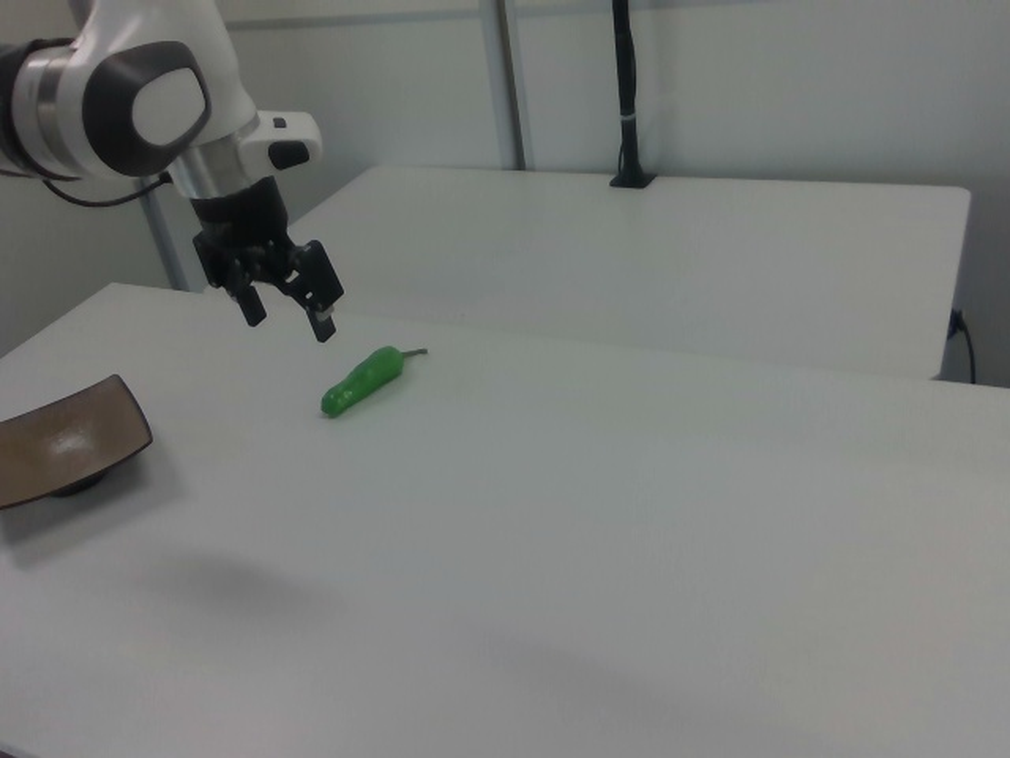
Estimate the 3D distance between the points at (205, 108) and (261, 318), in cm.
27.3
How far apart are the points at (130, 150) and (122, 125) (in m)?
0.019
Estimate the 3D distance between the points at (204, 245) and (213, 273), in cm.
3.4
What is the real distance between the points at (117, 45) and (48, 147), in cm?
9.0
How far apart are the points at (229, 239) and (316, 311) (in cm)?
10.3
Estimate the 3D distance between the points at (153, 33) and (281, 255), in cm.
21.7
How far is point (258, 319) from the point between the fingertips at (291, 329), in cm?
4.3
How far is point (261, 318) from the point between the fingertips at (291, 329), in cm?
4.3
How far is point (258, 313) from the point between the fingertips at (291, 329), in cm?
4.4
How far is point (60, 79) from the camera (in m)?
0.673
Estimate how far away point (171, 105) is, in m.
0.703
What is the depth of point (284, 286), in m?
0.871
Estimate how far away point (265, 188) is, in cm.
83.1
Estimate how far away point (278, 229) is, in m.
0.851
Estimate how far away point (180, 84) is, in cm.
70.7
